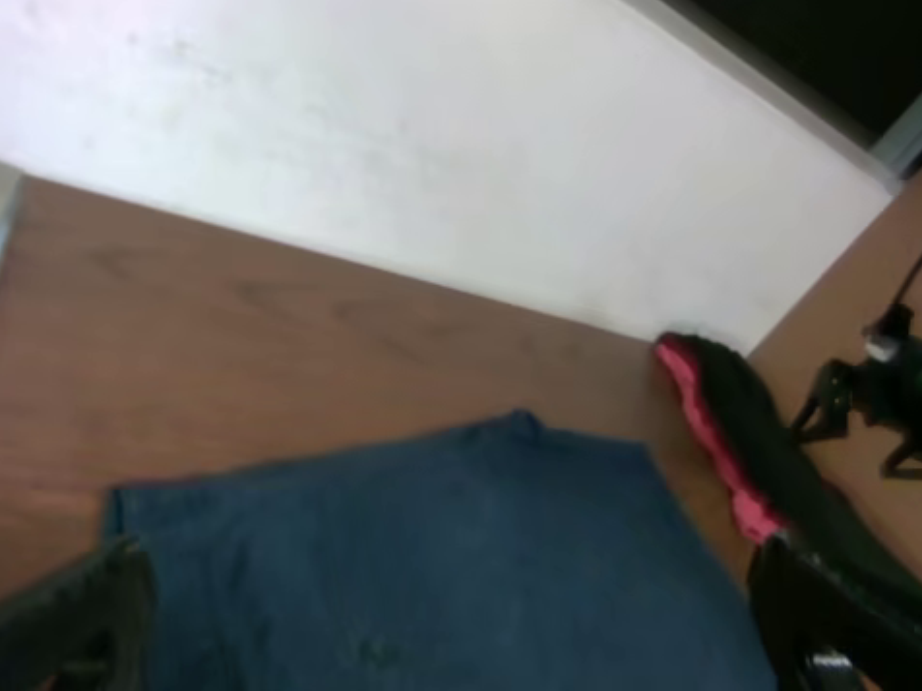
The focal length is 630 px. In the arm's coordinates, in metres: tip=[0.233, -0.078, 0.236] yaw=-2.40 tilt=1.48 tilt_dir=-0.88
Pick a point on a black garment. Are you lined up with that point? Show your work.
Black garment: pixel (477, 558)
Spot straight below the gripper: below the picture
Error right in the picture ~ 0.152 m
Error up in the picture ~ 0.231 m
Picture right, in the arm's axes = (cos(yaw), sin(yaw)) = (cos(-2.40), sin(-2.40)) = (-0.737, -0.675)
Picture up, in the arm's axes = (-sin(yaw), cos(yaw)) = (0.675, -0.737)
Move = error right * picture right + error up * picture up = 0.152 * (-0.737, -0.675) + 0.231 * (0.675, -0.737) = (0.044, -0.273) m
New position = tip + move = (0.233, -0.078) + (0.044, -0.273) = (0.277, -0.351) m
Length of the move = sqrt(0.044**2 + (-0.273)**2) = 0.277 m
Lined up (within 0.02 m)? 0.277 >= 0.02, so no
